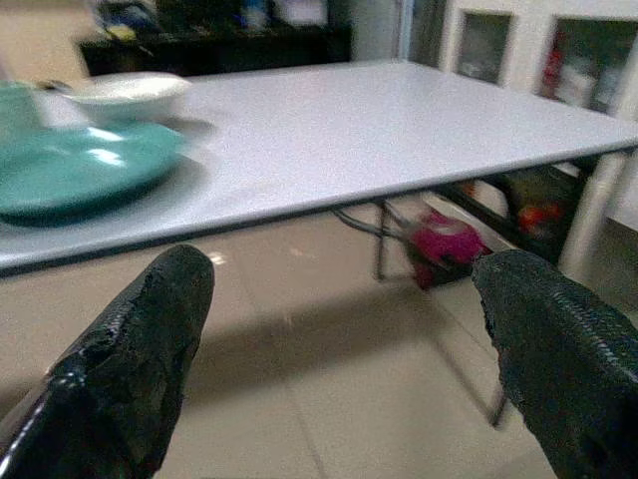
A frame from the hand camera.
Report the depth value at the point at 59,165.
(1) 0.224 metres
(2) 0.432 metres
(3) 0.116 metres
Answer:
(2) 0.432 metres
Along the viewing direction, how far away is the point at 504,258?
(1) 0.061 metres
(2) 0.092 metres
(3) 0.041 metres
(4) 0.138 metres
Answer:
(2) 0.092 metres
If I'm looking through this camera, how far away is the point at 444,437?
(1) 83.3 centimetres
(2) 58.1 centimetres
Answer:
(1) 83.3 centimetres
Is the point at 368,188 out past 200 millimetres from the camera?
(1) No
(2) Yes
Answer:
(2) Yes
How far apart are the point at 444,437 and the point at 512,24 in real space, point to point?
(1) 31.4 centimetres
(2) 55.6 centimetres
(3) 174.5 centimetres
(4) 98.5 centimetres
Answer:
(4) 98.5 centimetres
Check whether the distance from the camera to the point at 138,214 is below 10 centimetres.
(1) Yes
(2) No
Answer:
(2) No
